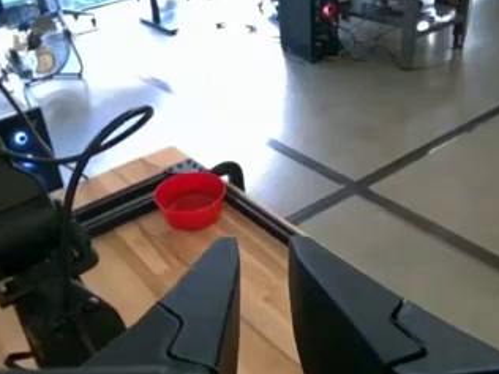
Tell me the distance from the viewpoint to the red bowl located at column 190, row 193. Use m. Answer in a sentence. The distance from the camera to the red bowl located at column 190, row 193 comes out to 0.907 metres.
I'm about to grab the red bowl located at column 190, row 193. How wide is it? Use m. Answer in a sentence. The red bowl located at column 190, row 193 is roughly 0.114 metres across.
